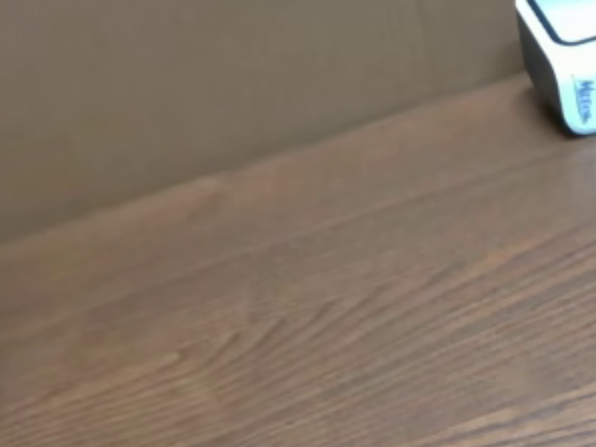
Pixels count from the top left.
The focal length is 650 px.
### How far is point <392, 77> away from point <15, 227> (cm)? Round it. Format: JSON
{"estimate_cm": 40}

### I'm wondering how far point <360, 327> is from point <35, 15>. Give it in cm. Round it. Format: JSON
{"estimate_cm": 41}

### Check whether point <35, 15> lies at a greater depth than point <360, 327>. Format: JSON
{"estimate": true}

